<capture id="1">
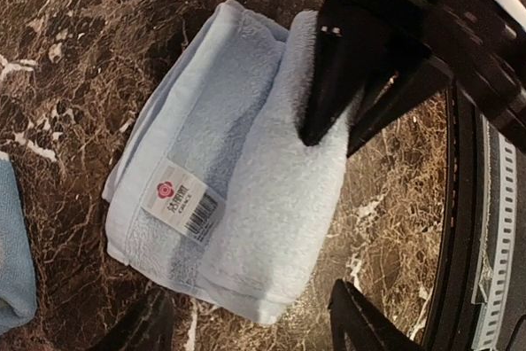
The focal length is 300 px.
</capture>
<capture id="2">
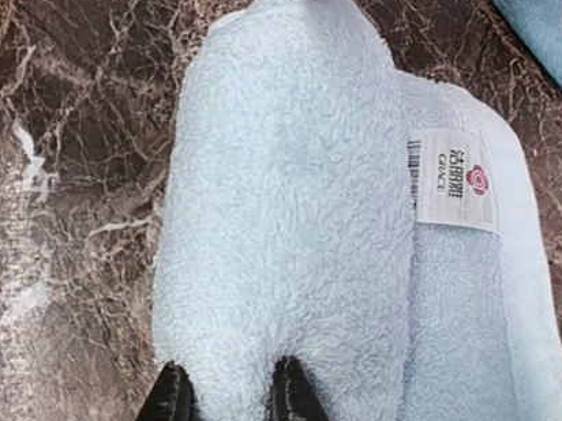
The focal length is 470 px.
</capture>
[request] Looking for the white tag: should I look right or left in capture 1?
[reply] Left.
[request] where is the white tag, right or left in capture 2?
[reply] Right.
